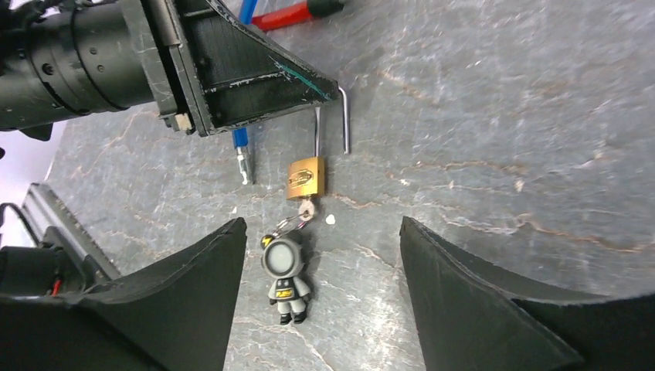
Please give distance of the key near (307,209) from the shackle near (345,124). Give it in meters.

Looks like 0.064 m.

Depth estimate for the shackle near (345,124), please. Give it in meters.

The camera is 0.231 m from the shackle near (345,124).

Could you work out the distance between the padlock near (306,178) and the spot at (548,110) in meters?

Estimated: 0.141 m.

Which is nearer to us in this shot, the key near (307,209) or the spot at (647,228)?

Looks like the spot at (647,228).

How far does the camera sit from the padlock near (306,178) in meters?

The camera is 0.226 m from the padlock near (306,178).

